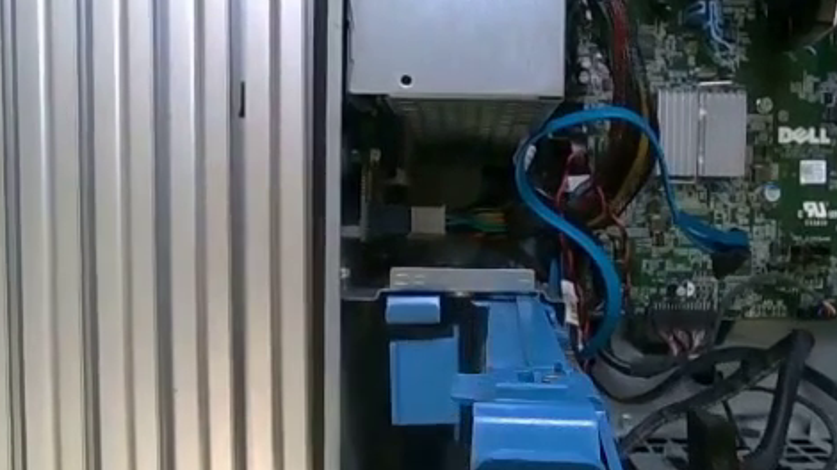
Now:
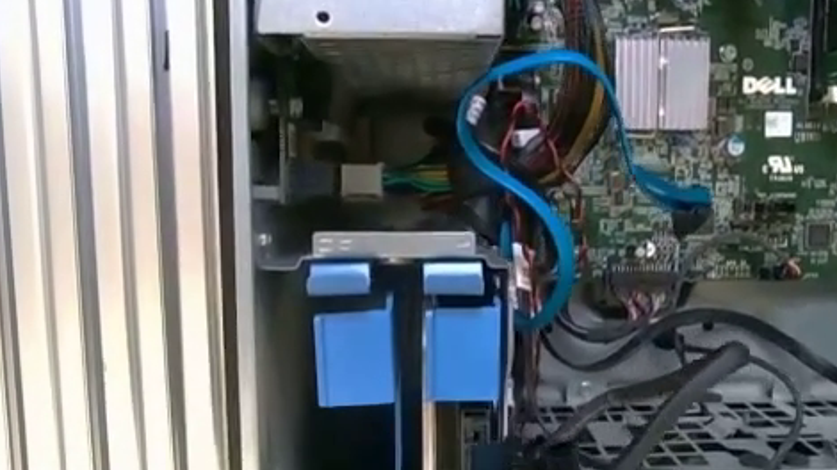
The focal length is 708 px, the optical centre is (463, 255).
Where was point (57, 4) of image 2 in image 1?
[147, 58]
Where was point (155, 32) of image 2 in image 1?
[233, 83]
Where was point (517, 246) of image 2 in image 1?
[567, 283]
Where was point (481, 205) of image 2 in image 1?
[531, 245]
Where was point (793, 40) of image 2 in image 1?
[826, 93]
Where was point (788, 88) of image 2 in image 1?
[821, 138]
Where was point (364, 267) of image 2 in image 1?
[435, 300]
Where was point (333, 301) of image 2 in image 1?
[407, 329]
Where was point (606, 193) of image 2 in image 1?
[648, 234]
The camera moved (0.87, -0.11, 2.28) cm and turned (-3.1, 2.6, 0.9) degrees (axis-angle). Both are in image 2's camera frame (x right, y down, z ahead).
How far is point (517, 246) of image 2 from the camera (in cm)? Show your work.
In image 1: (567, 283)
Lens distortion: small
Without the rotation = (567, 283) rotated by (3.1, -2.6, -0.9) degrees = (534, 243)
Shift in x = 534 − 517 = 17 px
Pixels from centre = 534 − 463 = 71 px
Depth = (focal length × move right − pixels from centre × move ahead) ÷ shift = (708 × 0.87 − 71 × 2.28) ÷ 17 = (615.96 − 161.88) ÷ 17 = 454.08 ÷ 17 = 26.7 cm
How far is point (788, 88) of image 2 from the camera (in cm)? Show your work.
In image 1: (821, 138)
Lens distortion: small
Without the rotation = (821, 138) rotated by (3.1, -2.6, -0.9) degrees = (783, 96)
Shift in y = 96 − 88 = 8 px, too small to triangulate
Depth ≈ 32.8 cm
